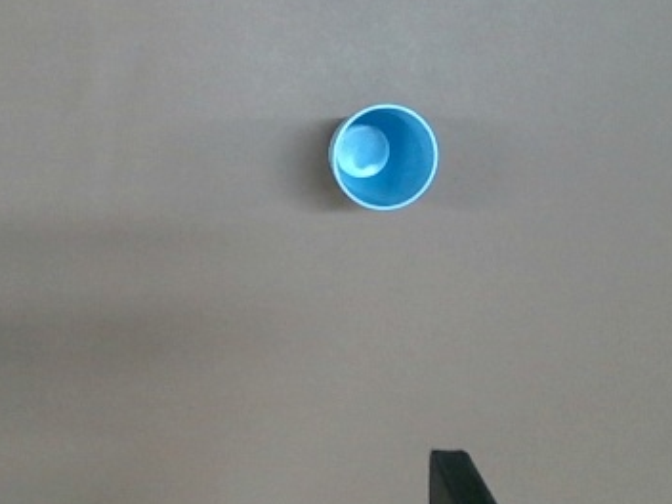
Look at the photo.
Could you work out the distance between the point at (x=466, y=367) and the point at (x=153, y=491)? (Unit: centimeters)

31.4 centimeters

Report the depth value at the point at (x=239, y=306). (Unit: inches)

26.3 inches

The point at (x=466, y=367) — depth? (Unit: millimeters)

706 millimeters

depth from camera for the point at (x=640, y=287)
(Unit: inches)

28.0 inches

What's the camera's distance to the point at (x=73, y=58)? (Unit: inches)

23.9 inches

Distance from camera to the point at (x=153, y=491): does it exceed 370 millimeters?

Yes

